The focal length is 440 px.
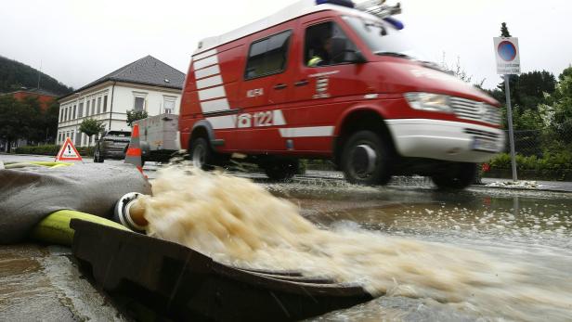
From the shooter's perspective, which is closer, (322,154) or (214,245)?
(214,245)

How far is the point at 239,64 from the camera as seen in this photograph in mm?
6711

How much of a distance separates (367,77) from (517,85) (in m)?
46.2

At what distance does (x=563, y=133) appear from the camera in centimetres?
1326

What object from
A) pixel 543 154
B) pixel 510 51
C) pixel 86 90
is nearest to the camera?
pixel 510 51

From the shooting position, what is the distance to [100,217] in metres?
1.92

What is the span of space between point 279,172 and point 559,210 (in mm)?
5266

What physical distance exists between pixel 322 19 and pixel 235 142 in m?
2.28

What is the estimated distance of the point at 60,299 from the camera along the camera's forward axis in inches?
43.9

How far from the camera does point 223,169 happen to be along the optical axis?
7.46 meters

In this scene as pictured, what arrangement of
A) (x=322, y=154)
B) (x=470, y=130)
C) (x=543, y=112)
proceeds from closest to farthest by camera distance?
(x=470, y=130) → (x=322, y=154) → (x=543, y=112)

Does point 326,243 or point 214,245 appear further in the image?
point 326,243

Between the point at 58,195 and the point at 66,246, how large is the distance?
1.06ft

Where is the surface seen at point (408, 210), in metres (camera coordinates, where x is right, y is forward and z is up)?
(0.94, 3.39, -0.38)

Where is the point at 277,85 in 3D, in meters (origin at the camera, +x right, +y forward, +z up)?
(-0.12, 5.80, 0.99)

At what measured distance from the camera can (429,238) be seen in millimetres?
2227

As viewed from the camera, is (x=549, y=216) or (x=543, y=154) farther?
(x=543, y=154)

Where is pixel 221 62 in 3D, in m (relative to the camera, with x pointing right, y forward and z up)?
(-1.04, 7.11, 1.59)

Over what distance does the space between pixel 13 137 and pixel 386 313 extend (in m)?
77.5

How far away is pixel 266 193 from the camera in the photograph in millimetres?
2021

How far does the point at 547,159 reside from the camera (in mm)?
12570

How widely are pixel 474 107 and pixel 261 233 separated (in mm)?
3537

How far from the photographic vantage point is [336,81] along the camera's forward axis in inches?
195
